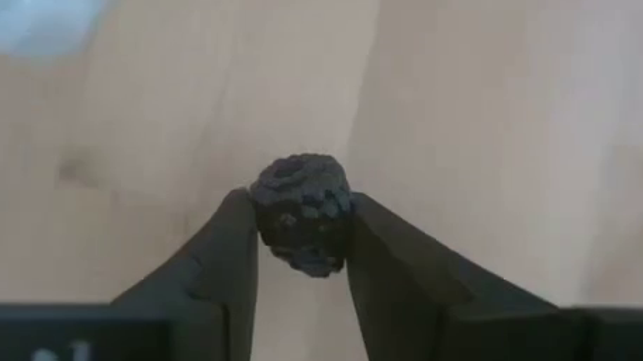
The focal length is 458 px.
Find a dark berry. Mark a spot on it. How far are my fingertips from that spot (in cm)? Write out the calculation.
Where the fingertips would meet: pixel (299, 224), depth: about 10.9 cm
Dark berry: pixel (302, 213), depth: about 9.7 cm
Ahead = object depth - fingertip depth = 9.7 - 10.9 = -1.2 cm
Right of the fingertips: about -0.1 cm
Down from the fingertips: about -0.4 cm
Distance = sqrt(ahead^2 + right^2 + down^2) = sqrt((-1.2)^2 + (-0.1)^2 + (-0.4)^2) = 1.3 cm
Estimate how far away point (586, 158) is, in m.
0.164
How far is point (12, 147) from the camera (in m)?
0.148
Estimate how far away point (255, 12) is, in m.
0.157
